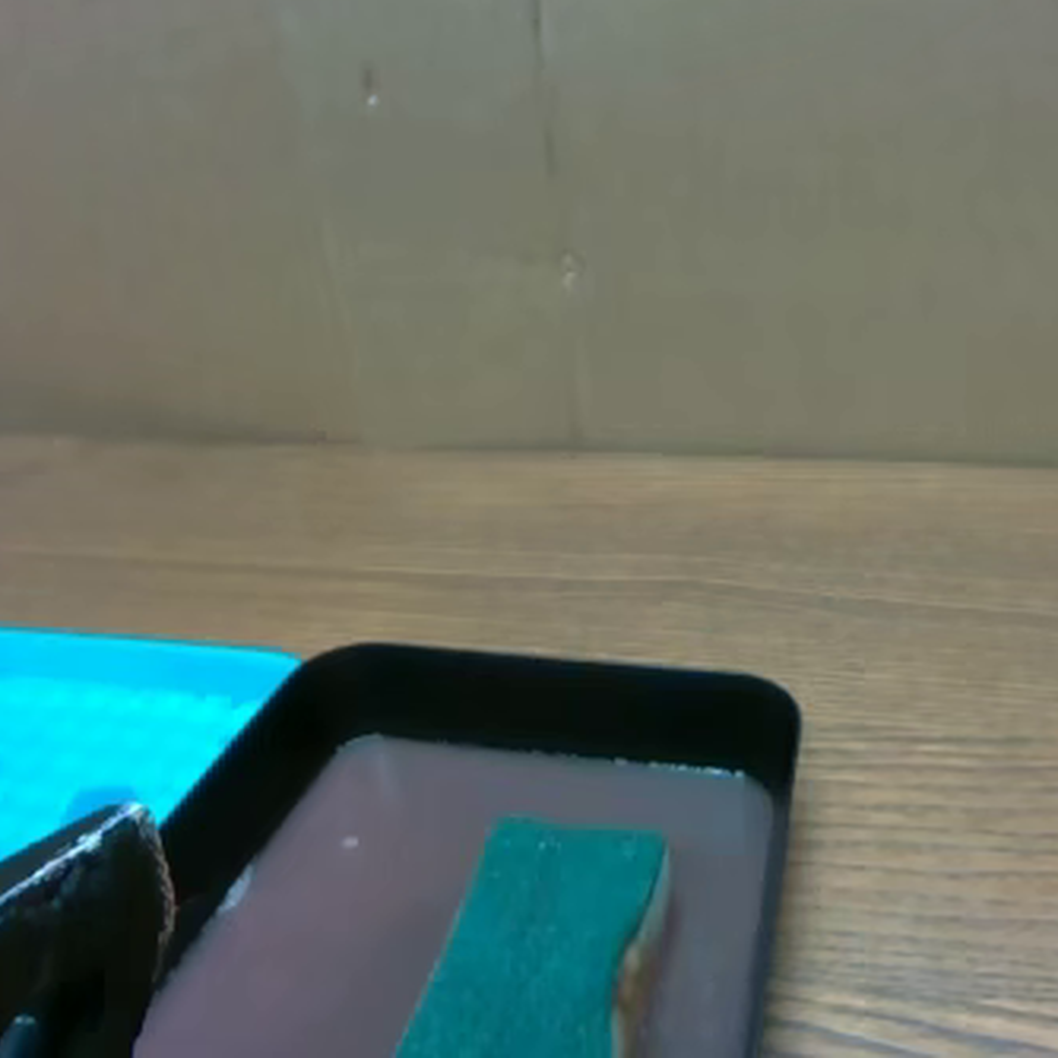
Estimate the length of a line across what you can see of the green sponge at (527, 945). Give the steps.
Actual size ≈ 5.3 cm
Opposite edges: (455, 927), (642, 975)
Size in the image = √((642 − 455)² + (975 − 927)²) = 193 px
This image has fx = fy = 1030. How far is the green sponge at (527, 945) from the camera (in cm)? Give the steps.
Distance = focal length × actual size / size in the image = 1030 × 5.3 / 193 = 28.3 cm
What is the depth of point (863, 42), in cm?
51.8
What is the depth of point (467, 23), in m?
0.55
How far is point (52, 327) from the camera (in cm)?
70.7
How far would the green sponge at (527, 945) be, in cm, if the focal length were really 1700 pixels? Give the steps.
Distance = focal length × actual size / size in the image = 1700 × 5.3 / 193 = 46.7 cm
